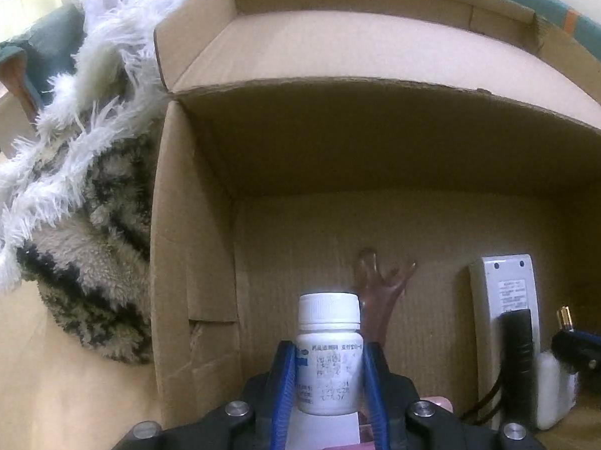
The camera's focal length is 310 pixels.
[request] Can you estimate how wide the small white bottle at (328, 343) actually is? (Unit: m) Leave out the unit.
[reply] 0.024
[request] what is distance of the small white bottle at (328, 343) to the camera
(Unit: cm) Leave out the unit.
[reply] 11.0
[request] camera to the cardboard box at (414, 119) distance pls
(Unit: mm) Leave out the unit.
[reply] 121
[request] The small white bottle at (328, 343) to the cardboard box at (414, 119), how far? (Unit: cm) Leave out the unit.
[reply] 10.1
